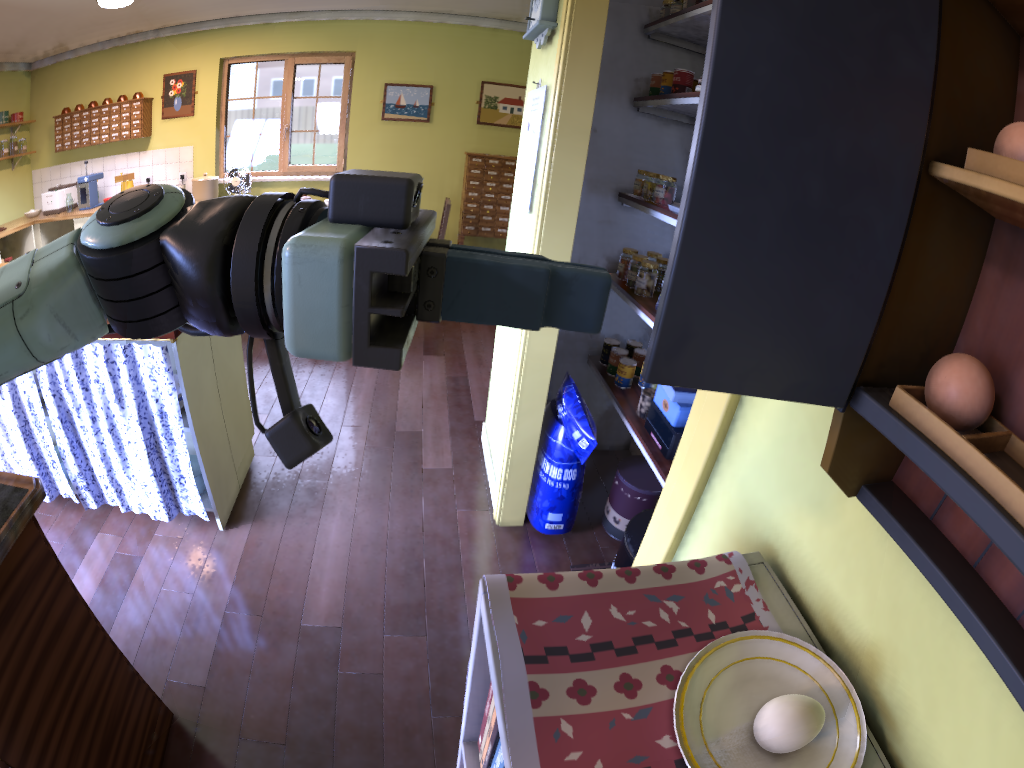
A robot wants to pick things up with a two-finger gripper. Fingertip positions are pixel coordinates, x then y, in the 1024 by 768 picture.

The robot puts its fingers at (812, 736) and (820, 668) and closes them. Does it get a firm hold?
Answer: No

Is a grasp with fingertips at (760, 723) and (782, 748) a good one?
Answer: No

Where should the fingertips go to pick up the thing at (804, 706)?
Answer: [[768, 697], [795, 767]]

